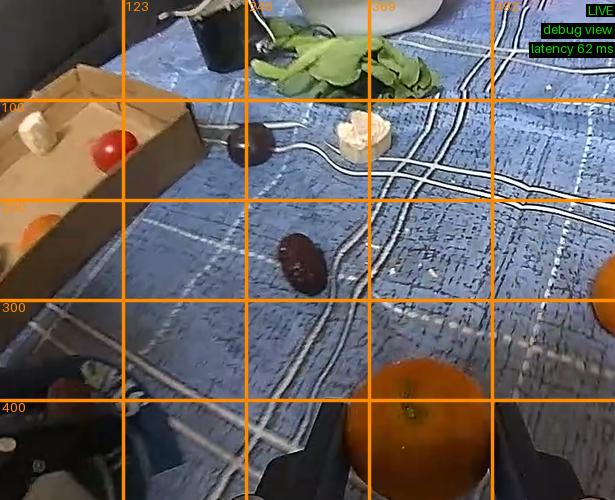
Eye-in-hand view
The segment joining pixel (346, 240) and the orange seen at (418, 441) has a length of 13 cm.
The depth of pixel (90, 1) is 98 cm.
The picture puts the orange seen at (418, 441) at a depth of 10 cm.
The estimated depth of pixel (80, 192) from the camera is 31 cm.
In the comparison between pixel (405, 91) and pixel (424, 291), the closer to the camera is pixel (424, 291).
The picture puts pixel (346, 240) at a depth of 22 cm.
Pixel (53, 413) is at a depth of 17 cm.
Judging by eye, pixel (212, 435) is 17 cm from the camera.
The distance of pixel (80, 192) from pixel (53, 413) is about 18 cm.
